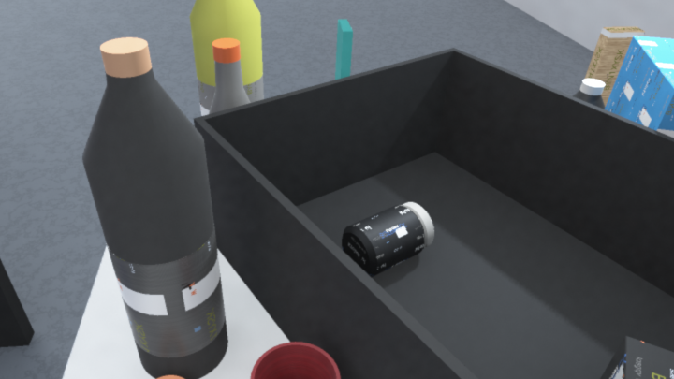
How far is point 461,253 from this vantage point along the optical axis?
0.643 meters

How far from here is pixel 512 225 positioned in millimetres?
693

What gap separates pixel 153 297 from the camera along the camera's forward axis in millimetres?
406

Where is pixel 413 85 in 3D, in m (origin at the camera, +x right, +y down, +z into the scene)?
(0.105, -0.144, 0.725)

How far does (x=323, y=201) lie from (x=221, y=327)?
10.87 inches

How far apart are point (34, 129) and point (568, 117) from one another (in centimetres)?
254.8

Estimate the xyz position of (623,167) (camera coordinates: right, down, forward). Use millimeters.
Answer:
(321, -25, 599)

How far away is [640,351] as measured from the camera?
443mm

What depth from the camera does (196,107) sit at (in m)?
2.718

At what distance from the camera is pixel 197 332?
44.8cm

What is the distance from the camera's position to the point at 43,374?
1.376 m

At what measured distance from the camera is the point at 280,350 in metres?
0.423

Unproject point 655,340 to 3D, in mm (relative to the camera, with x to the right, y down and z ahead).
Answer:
(327, 155, 550)

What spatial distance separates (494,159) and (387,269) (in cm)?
25.1

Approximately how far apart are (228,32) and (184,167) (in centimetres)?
30.6

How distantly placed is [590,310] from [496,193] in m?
0.220

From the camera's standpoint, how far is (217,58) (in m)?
0.561
